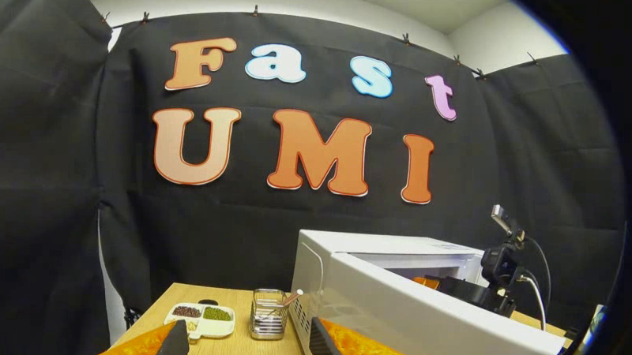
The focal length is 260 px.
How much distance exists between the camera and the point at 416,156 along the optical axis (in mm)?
1032

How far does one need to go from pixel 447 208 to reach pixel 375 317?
96.9 centimetres

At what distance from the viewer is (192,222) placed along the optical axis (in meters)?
0.783

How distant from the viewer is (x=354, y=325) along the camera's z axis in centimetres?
27.0

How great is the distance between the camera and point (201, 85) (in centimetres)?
84.3

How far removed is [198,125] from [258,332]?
0.770 m

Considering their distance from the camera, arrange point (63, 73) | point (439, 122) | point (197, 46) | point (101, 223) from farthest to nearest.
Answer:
point (439, 122) → point (197, 46) → point (101, 223) → point (63, 73)

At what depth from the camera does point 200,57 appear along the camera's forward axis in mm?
864

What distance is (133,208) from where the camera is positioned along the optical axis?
75.7cm

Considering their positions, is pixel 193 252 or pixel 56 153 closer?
pixel 56 153

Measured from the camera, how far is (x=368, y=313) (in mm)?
256

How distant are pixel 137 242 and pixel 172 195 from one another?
0.273m

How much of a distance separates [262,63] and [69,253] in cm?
107.2

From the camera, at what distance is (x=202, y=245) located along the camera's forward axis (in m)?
0.785

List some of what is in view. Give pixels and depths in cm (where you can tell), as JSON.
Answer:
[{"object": "oven door", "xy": [426, 322], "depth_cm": 17.7}, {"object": "small glass container", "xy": [268, 315]}, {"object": "sectioned dish", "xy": [201, 319], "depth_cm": 44.1}]

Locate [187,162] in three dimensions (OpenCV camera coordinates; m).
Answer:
(-0.437, -0.072, 0.793)

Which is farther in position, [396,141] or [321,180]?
[396,141]

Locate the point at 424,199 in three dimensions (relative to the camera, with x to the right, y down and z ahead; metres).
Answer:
(0.475, 0.085, 1.022)
